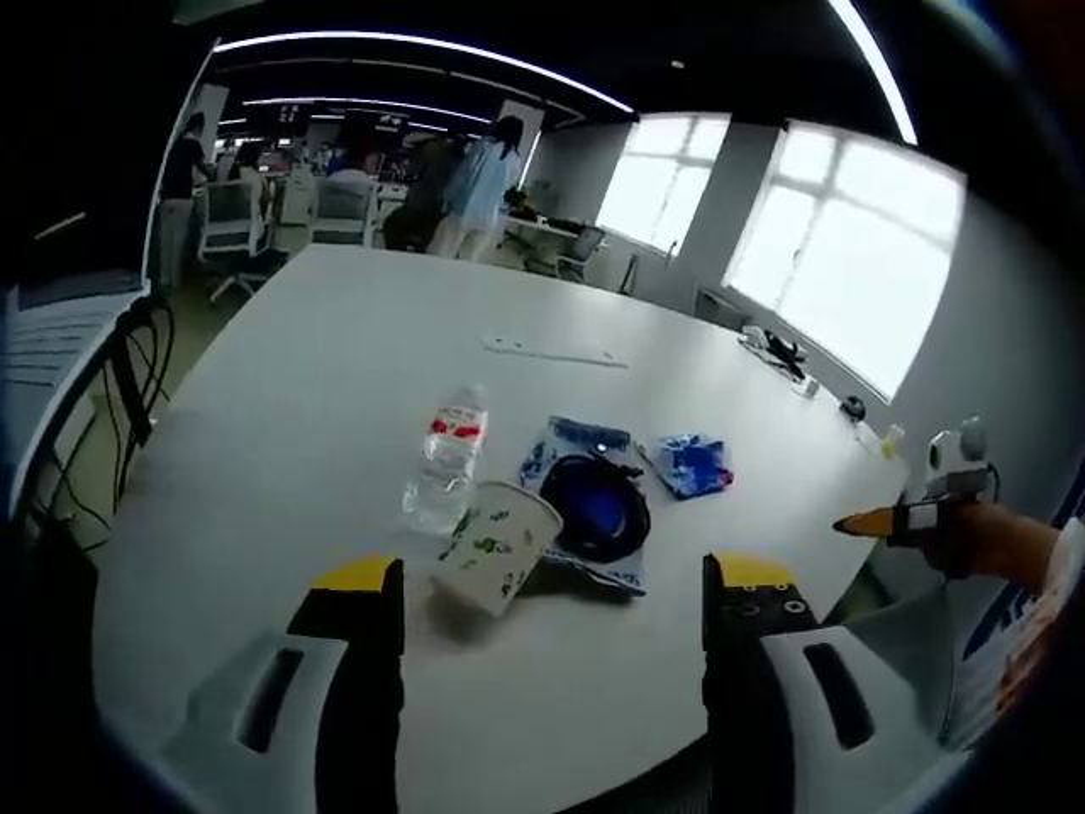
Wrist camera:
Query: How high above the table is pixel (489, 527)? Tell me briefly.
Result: It's 0.069 meters up.
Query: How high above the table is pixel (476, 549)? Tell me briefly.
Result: Its height is 0.063 meters.
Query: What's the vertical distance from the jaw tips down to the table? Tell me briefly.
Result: The tips are 0.147 meters up.
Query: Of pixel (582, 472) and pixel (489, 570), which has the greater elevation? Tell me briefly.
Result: Pixel (489, 570) is higher.
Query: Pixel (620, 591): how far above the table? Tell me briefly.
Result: Its height is 0.000 meters.
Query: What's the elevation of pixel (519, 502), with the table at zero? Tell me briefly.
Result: It's 0.077 meters up.
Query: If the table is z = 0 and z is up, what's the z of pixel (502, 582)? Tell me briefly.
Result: It's 0.054 meters up.
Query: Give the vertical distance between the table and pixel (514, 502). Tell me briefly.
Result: It's 0.077 meters up.
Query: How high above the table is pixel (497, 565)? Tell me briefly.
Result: Its height is 0.061 meters.
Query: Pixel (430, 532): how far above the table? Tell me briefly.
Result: It's 0.000 meters up.
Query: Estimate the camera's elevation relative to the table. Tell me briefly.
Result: The camera is at 0.251 meters.
